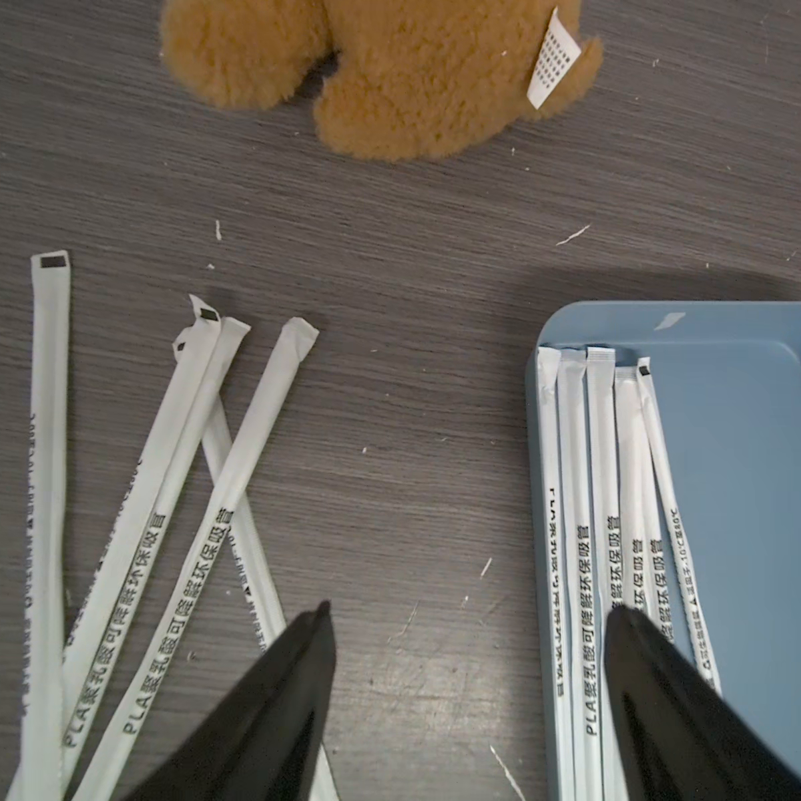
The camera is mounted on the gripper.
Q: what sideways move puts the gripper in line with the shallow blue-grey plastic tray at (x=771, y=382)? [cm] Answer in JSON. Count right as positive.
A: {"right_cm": 18.0}
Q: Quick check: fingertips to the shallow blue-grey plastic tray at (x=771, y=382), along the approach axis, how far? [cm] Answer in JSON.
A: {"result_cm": 16.7}
